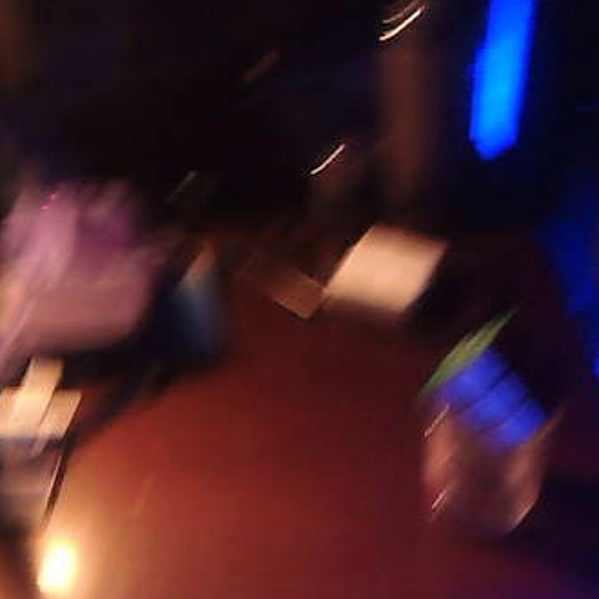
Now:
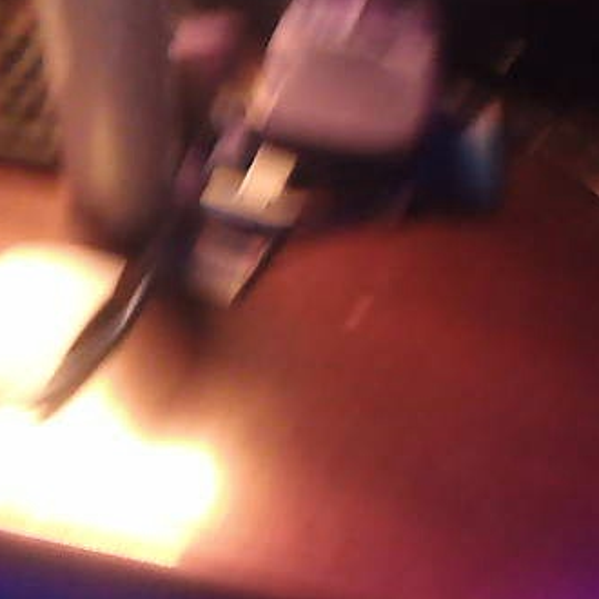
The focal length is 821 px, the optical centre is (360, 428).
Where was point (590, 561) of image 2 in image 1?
out of view
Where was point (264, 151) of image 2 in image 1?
[34, 366]
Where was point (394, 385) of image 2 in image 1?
[183, 553]
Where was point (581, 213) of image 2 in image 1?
[289, 337]
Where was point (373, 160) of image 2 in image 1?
[118, 345]
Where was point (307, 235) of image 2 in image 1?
[85, 433]
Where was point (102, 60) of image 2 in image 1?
out of view
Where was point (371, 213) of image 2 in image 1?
[129, 394]
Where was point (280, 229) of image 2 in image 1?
[63, 437]
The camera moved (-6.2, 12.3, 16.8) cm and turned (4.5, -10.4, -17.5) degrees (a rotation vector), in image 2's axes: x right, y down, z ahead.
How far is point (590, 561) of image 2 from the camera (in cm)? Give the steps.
Same point in image 1: out of view, so can't triangulate
Estimated depth ≈ 32.2 cm
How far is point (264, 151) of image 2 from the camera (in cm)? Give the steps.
Same point in image 1: (34, 366)
Lens distortion: small
With the camera's turn undone = (34, 366) rotated by (-4.5, 10.4, 17.5) degrees = (218, 363)
Shift in y = 363 - 151 = 212 px
Pixels from centre = 363 - 428 = -65 px
Depth = (focal length · move down - pixels from centre · move ahead) / shift = (821 · 12.3 - (-65) · 16.8) / 212 = (10098.3 - (-1092)) / 212 = 11190.3 / 212 = 52.8 cm
